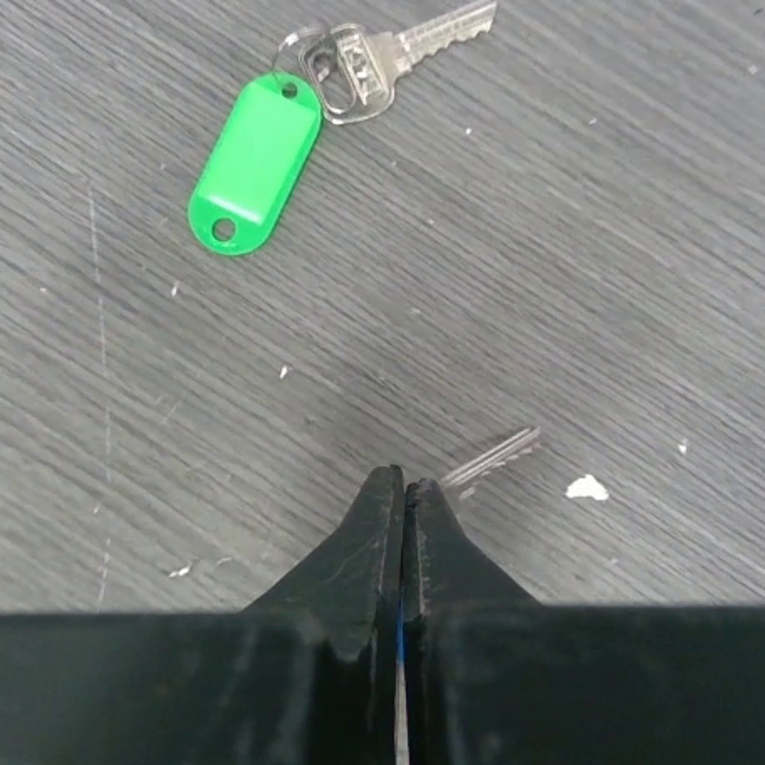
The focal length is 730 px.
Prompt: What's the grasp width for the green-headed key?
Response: I'd estimate 22 mm.

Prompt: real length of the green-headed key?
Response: 49 mm end to end.

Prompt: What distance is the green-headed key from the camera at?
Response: Its depth is about 182 mm.

